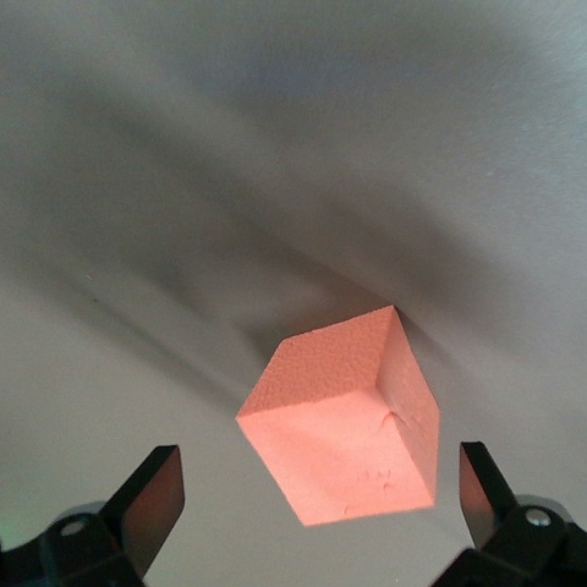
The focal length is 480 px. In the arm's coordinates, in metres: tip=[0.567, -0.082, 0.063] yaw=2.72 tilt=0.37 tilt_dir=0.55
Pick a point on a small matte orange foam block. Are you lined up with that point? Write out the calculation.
Small matte orange foam block: pixel (339, 416)
Where the gripper would land: (331, 443)
Gap right in the image: about 0.004 m
Gap up in the image: about 0.014 m
Image right, in the arm's axes = (cos(yaw), sin(yaw)) = (cos(2.72), sin(2.72)) = (-0.912, 0.409)
Image up, in the arm's axes = (-sin(yaw), cos(yaw)) = (-0.409, -0.912)
Move = gap right * image right + gap up * image up = 0.004 * (-0.912, 0.409) + 0.014 * (-0.409, -0.912) = (-0.009, -0.011) m
Target = tip + move = (0.567, -0.082) + (-0.009, -0.011) = (0.558, -0.093) m
Distance to move = sqrt((-0.009)^2 + (-0.011)^2) = 0.014 m
Lined up (within 0.02 m)? 0.014 < 0.02, so yes
